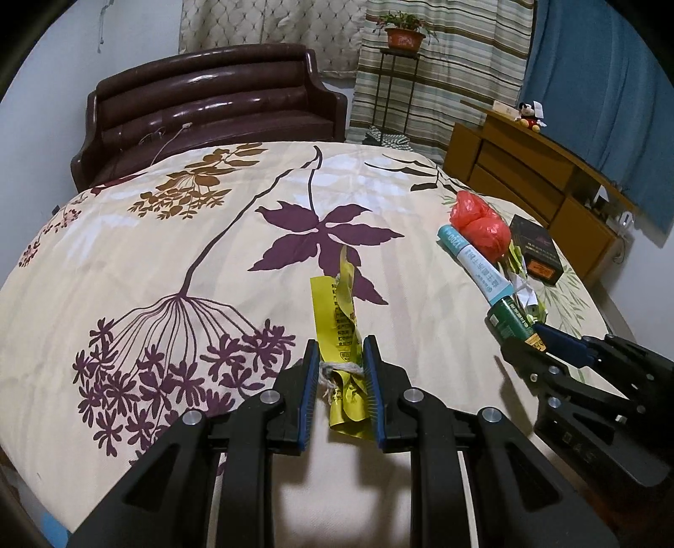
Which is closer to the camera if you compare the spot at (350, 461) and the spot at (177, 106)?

spot at (350, 461)

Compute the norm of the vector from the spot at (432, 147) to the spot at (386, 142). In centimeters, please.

50.6

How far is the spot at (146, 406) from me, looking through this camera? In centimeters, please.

10.2

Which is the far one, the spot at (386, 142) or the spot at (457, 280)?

spot at (386, 142)

